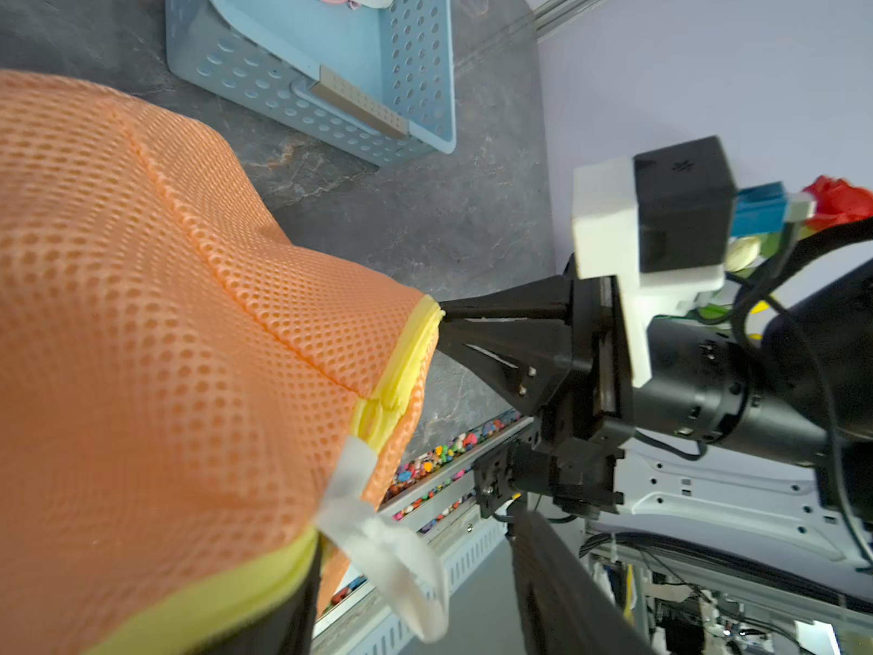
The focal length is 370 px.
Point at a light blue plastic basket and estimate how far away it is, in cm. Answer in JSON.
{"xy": [253, 51], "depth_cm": 20.5}
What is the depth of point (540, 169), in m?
0.708
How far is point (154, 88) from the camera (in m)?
0.223
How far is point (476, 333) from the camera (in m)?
0.185
